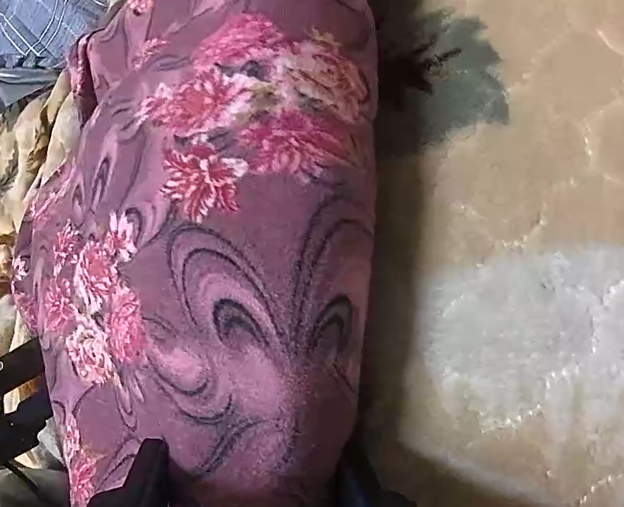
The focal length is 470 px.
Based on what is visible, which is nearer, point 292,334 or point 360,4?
point 292,334

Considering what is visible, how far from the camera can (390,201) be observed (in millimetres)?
132

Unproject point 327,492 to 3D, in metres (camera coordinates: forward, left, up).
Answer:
(0.103, -0.005, -0.057)

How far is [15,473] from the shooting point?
23.1 cm

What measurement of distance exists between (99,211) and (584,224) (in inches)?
5.13

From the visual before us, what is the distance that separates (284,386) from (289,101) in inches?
2.59

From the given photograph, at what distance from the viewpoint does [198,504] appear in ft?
0.321

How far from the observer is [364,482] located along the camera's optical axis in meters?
0.095

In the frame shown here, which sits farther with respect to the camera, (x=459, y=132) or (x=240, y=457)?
(x=459, y=132)

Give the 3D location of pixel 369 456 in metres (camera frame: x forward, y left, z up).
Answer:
(0.117, -0.017, -0.053)

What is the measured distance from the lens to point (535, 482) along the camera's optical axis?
0.283ft

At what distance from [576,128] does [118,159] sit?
4.86 inches

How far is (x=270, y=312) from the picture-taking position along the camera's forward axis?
0.100 metres

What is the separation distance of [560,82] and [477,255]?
51 millimetres

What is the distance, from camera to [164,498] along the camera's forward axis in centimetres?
9.5

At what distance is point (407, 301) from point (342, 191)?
0.035 meters

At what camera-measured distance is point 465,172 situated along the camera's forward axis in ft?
0.384

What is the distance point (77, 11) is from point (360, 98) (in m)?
0.549

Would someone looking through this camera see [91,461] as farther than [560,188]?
Yes

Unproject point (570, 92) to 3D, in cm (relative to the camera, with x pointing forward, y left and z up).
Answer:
(10.1, -6.5, 4.2)

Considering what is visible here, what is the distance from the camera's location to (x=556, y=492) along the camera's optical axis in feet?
0.270
